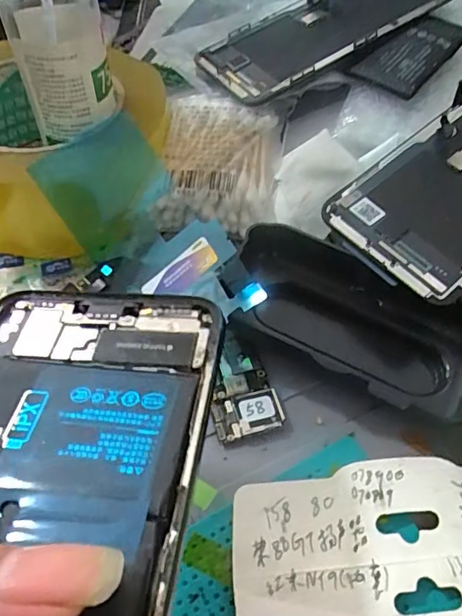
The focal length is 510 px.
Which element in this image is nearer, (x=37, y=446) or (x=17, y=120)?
(x=37, y=446)

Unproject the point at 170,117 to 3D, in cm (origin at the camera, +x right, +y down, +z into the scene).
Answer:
(-3.0, -9.3, 25.6)

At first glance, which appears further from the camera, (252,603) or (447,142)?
(447,142)

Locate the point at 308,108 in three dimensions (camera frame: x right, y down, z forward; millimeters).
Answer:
(42, -108, 280)

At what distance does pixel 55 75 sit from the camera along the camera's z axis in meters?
0.216

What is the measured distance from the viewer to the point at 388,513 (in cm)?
16.7

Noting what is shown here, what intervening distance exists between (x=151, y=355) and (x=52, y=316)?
0.115 ft

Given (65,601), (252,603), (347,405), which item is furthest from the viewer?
(347,405)

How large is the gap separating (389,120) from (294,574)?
21.5 cm

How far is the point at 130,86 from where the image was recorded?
255 mm

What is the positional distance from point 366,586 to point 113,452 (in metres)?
0.095

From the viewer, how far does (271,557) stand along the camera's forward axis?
157 mm

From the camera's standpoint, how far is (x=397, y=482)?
173mm

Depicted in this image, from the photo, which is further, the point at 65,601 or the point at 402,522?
the point at 402,522

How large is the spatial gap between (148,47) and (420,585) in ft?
1.080

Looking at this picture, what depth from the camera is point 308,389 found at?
8.19 inches

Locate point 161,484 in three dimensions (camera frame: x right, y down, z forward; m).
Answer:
(-0.015, 0.039, 0.110)

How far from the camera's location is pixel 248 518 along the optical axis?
16.2cm

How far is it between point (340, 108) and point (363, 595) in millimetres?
229

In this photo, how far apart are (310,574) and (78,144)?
197 millimetres

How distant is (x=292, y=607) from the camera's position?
5.86 inches

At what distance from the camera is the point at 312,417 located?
201 millimetres

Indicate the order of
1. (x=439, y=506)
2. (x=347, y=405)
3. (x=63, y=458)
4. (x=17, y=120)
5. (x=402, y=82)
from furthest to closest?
(x=17, y=120) > (x=402, y=82) > (x=347, y=405) > (x=439, y=506) > (x=63, y=458)
